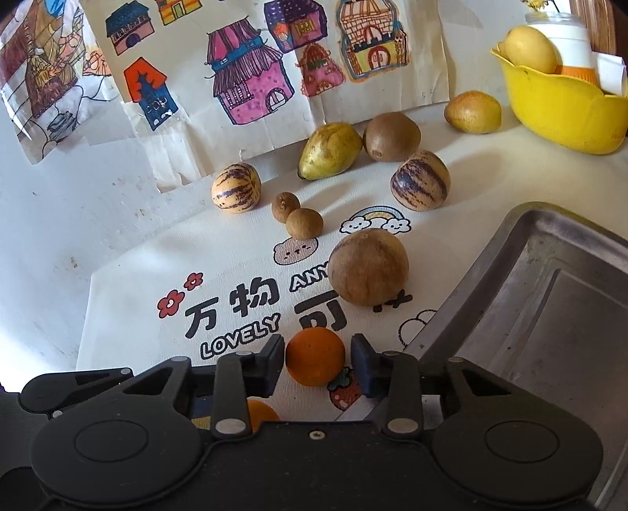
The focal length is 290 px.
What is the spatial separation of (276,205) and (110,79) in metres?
0.234

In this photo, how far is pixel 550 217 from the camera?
174 mm

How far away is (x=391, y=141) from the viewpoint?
26.6 cm

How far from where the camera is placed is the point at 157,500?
3.2 cm

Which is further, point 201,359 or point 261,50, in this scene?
point 261,50

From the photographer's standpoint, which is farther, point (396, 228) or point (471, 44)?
point (471, 44)

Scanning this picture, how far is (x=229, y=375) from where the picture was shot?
0.259 ft

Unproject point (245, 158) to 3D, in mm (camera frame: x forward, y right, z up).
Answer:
(295, -77, 121)

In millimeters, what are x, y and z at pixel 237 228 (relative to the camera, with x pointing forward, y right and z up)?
(289, -79, 42)

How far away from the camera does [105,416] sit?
4.8 centimetres

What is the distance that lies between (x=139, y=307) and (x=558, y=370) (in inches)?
13.55

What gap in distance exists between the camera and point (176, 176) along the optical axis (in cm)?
27.9

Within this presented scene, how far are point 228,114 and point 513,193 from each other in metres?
0.290

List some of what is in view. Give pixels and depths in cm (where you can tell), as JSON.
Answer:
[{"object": "round brown fruit", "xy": [368, 267], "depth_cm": 16.6}, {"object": "yellow fruit", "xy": [473, 112], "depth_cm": 26.4}, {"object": "green mango", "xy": [329, 149], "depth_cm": 26.7}, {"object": "metal tray", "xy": [549, 314], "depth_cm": 14.0}, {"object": "yellow bowl", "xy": [561, 114]}, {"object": "kiwi", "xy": [392, 135], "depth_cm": 26.4}]

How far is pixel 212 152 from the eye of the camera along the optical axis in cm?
28.3

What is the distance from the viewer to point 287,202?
0.256 metres

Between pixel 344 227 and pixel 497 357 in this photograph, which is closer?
pixel 497 357

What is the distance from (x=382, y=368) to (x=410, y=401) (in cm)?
3.4
